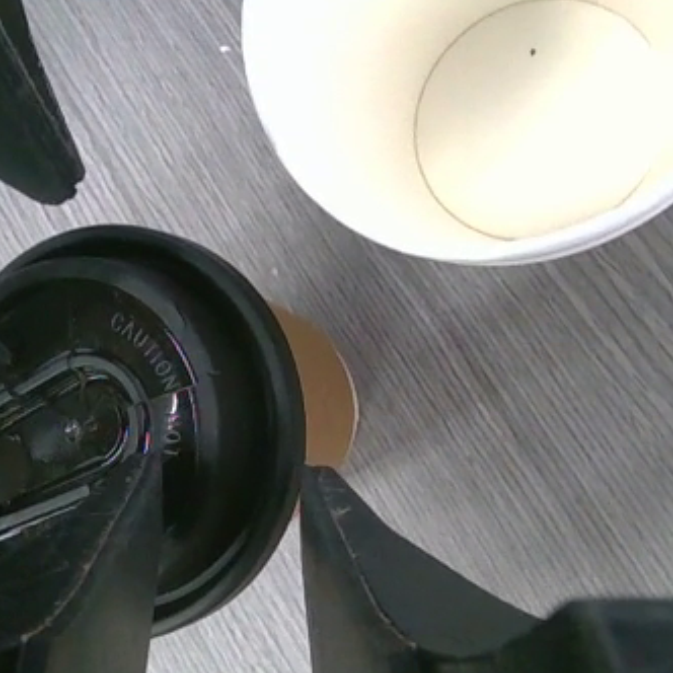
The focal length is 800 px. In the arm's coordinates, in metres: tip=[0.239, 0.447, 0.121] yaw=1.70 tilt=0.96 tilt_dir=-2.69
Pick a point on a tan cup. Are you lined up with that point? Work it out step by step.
Tan cup: pixel (331, 406)
Where the gripper would land if it went straight down: (227, 486)
Offset right in the image ≈ -0.001 m
Offset up in the image ≈ 0.015 m
Image right, in the arm's axes = (cos(yaw), sin(yaw)) = (cos(1.70), sin(1.70)) = (-0.129, 0.992)
Image up, in the arm's axes = (-sin(yaw), cos(yaw)) = (-0.992, -0.129)
Move = offset right × image right + offset up × image up = -0.001 × (-0.129, 0.992) + 0.015 × (-0.992, -0.129) = (-0.015, -0.003) m
Target = tip + move = (0.239, 0.447) + (-0.015, -0.003) = (0.224, 0.444) m
Distance to move = √((-0.015)² + (-0.003)²) = 0.015 m
Lined up (within 0.02 m)? 0.015 < 0.02, so yes
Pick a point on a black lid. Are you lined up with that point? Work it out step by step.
Black lid: pixel (146, 349)
Where the gripper would land if it went straight down: (227, 486)
Offset right in the image ≈ -0.016 m
Offset up in the image ≈ 0.025 m
Image right, in the arm's axes = (cos(yaw), sin(yaw)) = (cos(1.70), sin(1.70)) = (-0.129, 0.992)
Image up, in the arm's axes = (-sin(yaw), cos(yaw)) = (-0.992, -0.129)
Move = offset right × image right + offset up × image up = -0.016 × (-0.129, 0.992) + 0.025 × (-0.992, -0.129) = (-0.023, -0.019) m
Target = tip + move = (0.239, 0.447) + (-0.023, -0.019) = (0.216, 0.428) m
Distance to move = √((-0.023)² + (-0.019)²) = 0.030 m
Lined up (within 0.02 m)? 0.030 ≥ 0.02, so no
